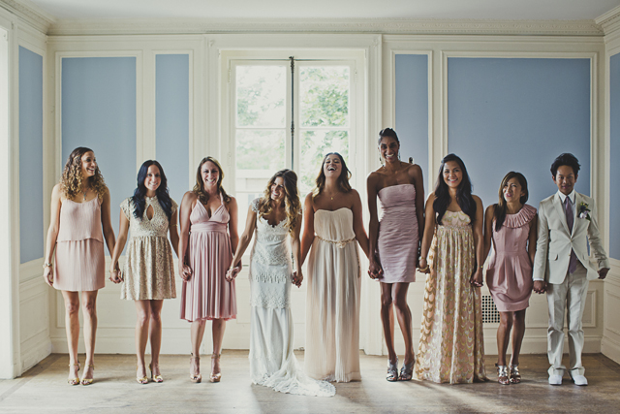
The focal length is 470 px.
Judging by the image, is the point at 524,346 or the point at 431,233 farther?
the point at 524,346

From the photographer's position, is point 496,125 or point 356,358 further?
point 496,125

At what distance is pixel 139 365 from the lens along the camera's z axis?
3.46 m

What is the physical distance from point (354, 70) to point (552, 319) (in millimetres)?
2672

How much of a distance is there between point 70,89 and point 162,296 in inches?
84.0

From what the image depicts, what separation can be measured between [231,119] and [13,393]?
2724mm

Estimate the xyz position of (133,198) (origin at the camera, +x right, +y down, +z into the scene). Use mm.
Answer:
(-1279, -63, 3395)

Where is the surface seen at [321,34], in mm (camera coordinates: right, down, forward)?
(99, -1526, 4152)

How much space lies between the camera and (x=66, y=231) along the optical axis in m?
3.39

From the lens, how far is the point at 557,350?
345cm

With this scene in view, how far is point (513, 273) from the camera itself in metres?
3.44

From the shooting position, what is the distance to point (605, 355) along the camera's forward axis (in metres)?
4.14

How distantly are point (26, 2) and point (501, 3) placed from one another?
3763 mm

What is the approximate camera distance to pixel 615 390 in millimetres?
3350

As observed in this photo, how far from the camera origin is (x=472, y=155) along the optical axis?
4.20 m

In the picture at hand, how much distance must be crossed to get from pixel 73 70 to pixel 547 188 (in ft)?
14.3

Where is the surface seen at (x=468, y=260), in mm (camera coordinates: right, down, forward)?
(1157, 389, 3428)

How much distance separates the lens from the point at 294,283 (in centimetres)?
348

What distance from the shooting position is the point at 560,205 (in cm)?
343

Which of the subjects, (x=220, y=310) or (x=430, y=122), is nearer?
(x=220, y=310)

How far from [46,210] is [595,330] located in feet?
16.4
